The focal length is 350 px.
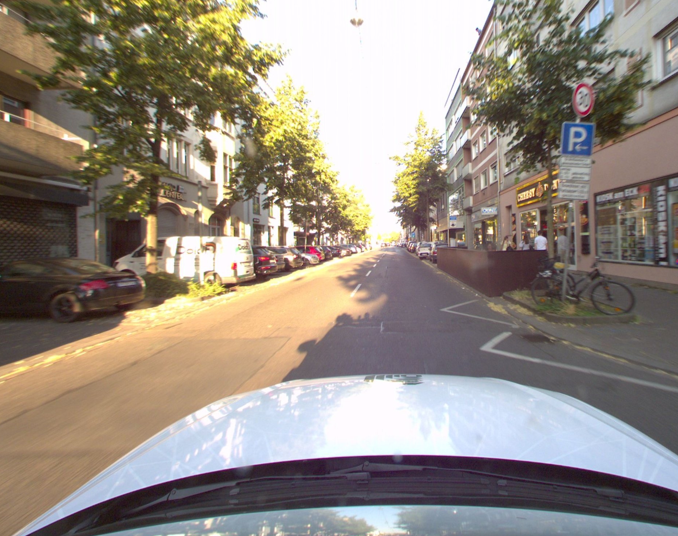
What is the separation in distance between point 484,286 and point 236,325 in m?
6.61

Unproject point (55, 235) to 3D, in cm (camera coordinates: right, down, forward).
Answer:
(-1003, -125, 1428)

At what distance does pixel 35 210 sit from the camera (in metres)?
13.6

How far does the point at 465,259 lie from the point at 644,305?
20.6 ft

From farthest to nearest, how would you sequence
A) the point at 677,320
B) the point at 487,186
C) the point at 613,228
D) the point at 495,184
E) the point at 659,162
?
the point at 487,186 → the point at 495,184 → the point at 613,228 → the point at 659,162 → the point at 677,320

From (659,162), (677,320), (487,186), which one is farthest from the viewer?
(487,186)

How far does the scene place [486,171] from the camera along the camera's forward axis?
2421 centimetres

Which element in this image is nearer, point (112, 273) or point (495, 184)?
point (112, 273)

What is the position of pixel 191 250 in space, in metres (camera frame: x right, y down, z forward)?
(-5.04, -0.65, 13.26)

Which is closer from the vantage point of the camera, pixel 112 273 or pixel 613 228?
pixel 112 273

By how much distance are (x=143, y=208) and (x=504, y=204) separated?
18.3 metres

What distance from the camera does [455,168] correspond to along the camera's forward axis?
35.5 meters

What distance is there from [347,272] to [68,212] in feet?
37.1

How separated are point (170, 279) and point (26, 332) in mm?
4156

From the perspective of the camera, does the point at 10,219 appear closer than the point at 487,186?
Yes

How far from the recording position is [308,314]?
7790 millimetres

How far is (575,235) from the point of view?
1212 centimetres

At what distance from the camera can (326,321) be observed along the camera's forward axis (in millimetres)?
7066

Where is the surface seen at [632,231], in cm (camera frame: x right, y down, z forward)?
(857, -101, 912)

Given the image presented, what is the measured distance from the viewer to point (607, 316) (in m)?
5.69

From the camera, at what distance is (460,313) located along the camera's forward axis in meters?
7.18

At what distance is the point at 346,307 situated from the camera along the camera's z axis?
328 inches

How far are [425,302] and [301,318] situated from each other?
3.15 m
